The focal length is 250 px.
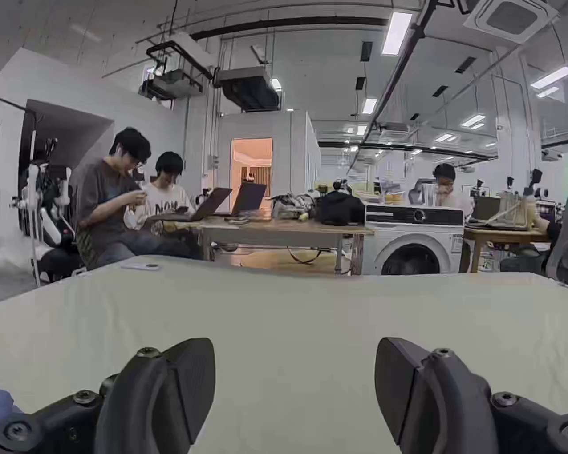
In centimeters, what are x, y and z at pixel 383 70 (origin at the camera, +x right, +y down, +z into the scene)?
(285.5, -459.8, 611.2)

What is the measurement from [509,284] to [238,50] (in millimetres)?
7252

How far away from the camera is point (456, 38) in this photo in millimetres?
4064

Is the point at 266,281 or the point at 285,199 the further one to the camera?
the point at 285,199

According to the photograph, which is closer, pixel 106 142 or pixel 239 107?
pixel 106 142

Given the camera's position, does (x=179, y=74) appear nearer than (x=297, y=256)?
No

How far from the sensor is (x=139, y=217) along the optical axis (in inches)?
57.73

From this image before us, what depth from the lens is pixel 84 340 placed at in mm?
375

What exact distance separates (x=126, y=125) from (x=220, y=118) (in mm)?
2595

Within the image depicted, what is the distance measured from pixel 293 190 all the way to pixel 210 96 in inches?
127.33

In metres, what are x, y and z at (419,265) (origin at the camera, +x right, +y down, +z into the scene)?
(0.753, 0.216, 1.271)

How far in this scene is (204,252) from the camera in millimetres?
1428

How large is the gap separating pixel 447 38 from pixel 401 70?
2.124 m

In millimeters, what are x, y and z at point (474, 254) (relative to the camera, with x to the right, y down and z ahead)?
(1095, 159, 1188)

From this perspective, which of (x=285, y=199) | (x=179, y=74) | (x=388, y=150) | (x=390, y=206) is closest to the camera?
(x=390, y=206)

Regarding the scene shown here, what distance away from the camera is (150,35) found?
3.752 meters

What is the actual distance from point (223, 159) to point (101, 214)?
5438 mm

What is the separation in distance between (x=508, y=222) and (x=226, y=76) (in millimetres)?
5380

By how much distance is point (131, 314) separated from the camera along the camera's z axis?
52.4 cm

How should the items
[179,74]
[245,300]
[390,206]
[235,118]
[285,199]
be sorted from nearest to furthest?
[245,300], [390,206], [285,199], [179,74], [235,118]

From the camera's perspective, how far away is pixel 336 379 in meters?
0.359

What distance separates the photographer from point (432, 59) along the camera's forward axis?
5361 millimetres

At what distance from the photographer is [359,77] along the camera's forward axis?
6.445 meters
